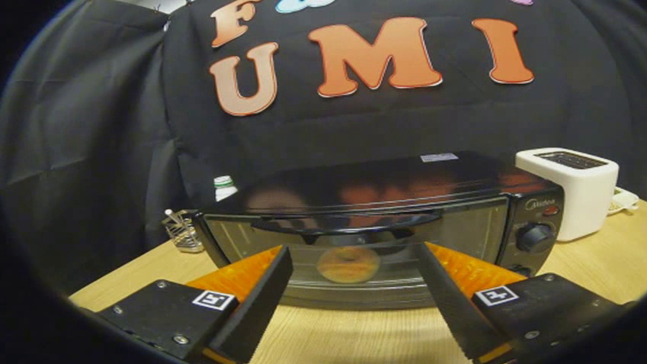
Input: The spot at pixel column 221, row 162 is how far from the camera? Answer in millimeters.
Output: 979
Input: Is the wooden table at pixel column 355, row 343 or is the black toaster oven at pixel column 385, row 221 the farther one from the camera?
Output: wooden table
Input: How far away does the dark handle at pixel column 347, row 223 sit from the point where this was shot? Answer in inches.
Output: 7.5
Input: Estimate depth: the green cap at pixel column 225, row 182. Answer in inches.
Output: 19.0
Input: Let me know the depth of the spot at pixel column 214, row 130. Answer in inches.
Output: 36.9
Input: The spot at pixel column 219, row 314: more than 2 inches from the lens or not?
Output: Yes
